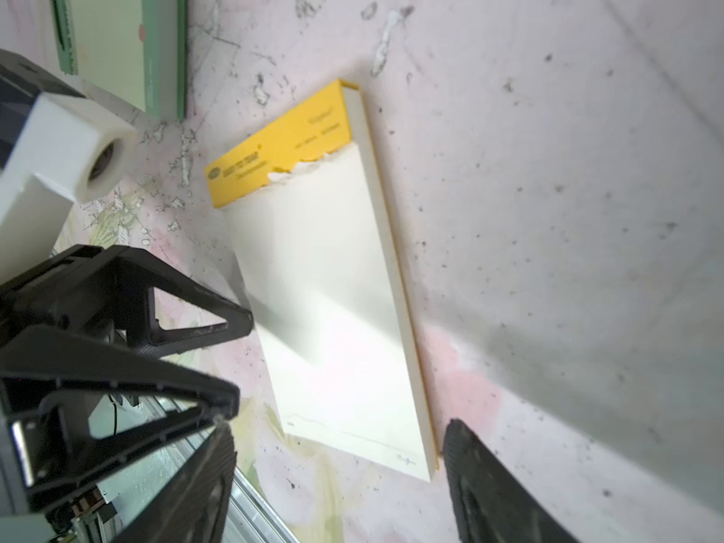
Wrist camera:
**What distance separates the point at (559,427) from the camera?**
10.8 centimeters

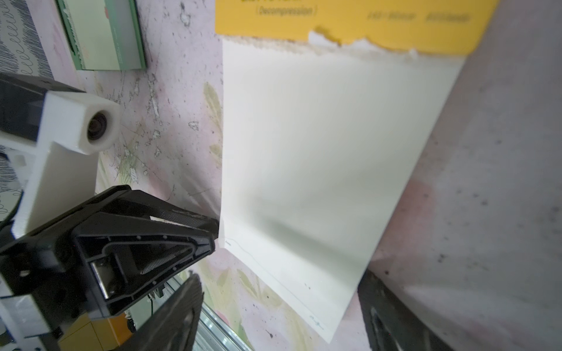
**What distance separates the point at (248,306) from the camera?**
17.6 centimeters

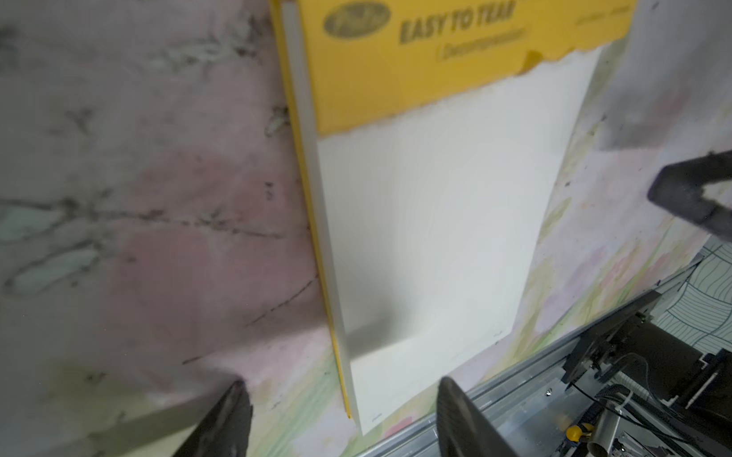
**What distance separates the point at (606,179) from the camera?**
17.2 centimeters

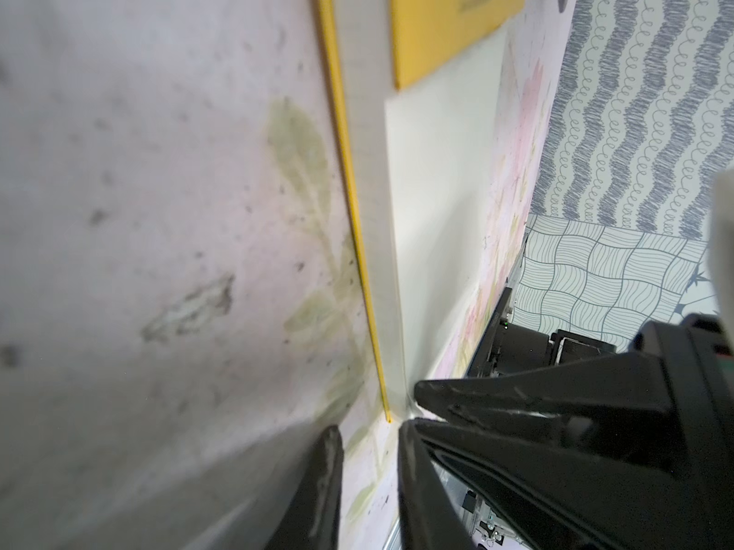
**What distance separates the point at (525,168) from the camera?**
35.0 centimeters

